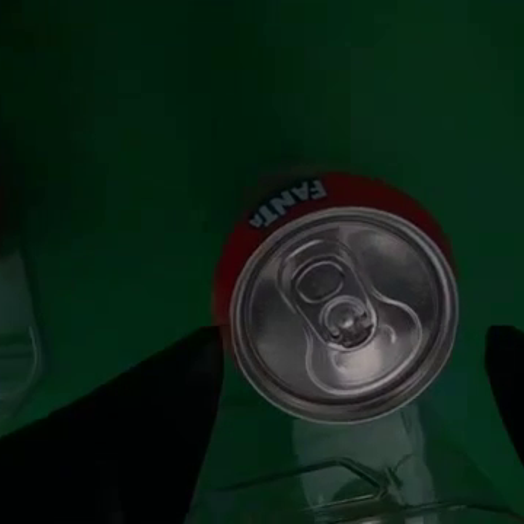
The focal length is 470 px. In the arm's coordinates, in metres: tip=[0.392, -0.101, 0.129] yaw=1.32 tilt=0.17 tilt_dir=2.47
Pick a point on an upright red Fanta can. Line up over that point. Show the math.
Upright red Fanta can: at (342, 315)
Spot straight below the gripper: (347, 340)
Error right in the picture ≈ -0.002 m
Error up in the picture ≈ 0.007 m
Picture right, in the arm's axes = (cos(yaw), sin(yaw)) = (cos(1.32), sin(1.32)) = (0.248, 0.969)
Picture up, in the arm's axes = (-sin(yaw), cos(yaw)) = (-0.969, 0.248)
Move = error right · picture right + error up · picture up = -0.002 · (0.248, 0.969) + 0.007 · (-0.969, 0.248) = (-0.007, 0.000) m
New position = tip + move = (0.392, -0.101) + (-0.007, 0.000) = (0.385, -0.101) m
Length of the move = √((-0.007)² + 0.000²) = 0.007 m
Already lined up (within 0.02 m)? 0.007 < 0.02, so yes
